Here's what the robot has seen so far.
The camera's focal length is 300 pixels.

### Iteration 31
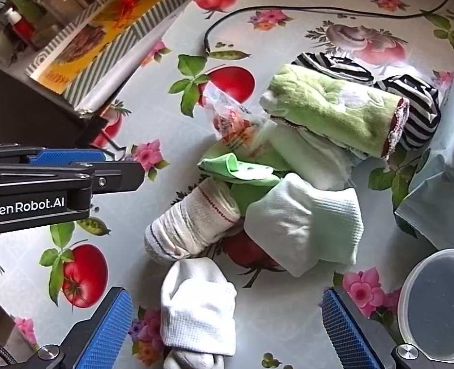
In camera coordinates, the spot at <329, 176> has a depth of 22.5 cm.

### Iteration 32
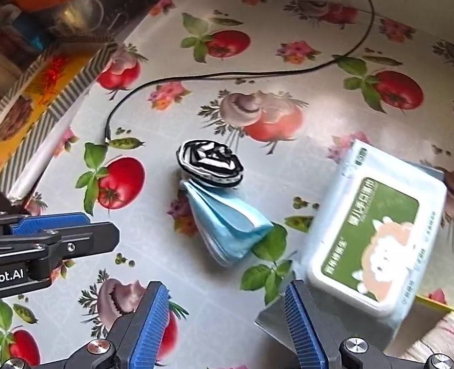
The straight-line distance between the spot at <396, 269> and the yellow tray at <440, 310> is 6.9 cm.
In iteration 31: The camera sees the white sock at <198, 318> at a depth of 18.7 cm.
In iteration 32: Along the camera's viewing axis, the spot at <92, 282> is 28.5 cm out.
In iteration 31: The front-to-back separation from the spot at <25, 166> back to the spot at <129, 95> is 26.1 cm.
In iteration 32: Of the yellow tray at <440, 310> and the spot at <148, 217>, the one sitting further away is the spot at <148, 217>.
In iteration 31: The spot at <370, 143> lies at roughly 19.6 cm from the camera.
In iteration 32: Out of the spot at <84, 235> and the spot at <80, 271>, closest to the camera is the spot at <84, 235>.
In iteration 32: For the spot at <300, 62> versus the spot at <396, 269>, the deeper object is the spot at <300, 62>.
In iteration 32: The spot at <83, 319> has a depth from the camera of 26.7 cm.
